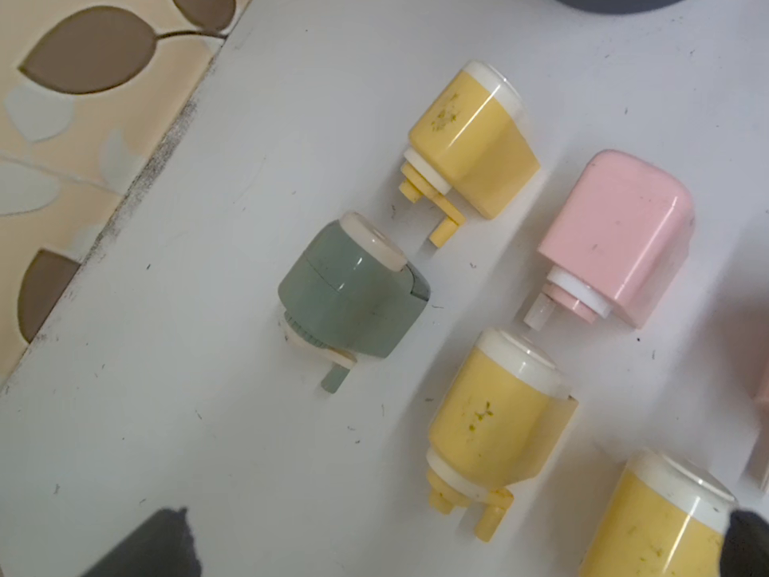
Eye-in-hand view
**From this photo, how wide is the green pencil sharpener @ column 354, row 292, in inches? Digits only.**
3.2

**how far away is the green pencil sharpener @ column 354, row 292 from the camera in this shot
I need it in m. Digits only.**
0.307

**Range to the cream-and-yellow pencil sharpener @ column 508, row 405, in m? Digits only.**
0.244

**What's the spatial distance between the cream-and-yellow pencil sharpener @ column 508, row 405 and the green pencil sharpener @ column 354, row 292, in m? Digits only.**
0.112

